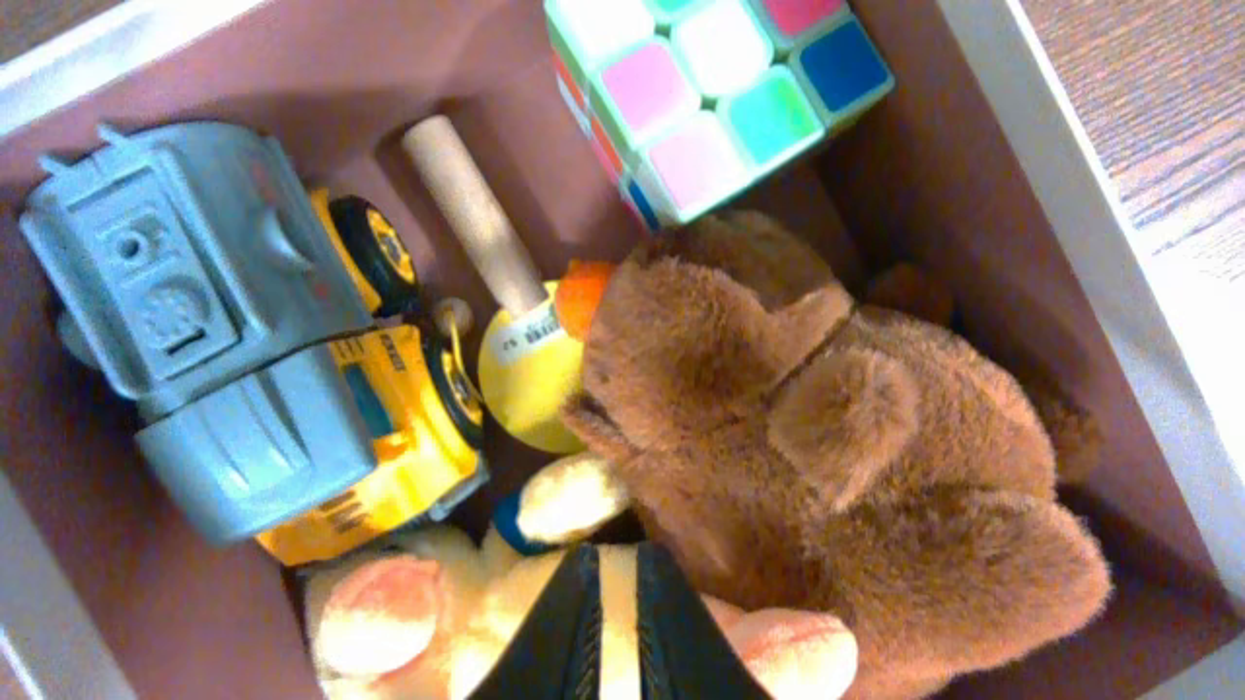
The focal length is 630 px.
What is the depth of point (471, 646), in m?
0.141
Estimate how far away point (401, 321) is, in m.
0.173
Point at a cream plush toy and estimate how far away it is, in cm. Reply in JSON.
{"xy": [417, 603], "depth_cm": 13.8}
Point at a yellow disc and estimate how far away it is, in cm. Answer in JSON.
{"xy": [530, 350], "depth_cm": 17.4}
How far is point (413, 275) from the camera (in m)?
0.174
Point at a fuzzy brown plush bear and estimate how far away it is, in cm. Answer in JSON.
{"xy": [827, 446], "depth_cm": 10.6}
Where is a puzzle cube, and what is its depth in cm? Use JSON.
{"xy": [707, 84], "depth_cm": 13.6}
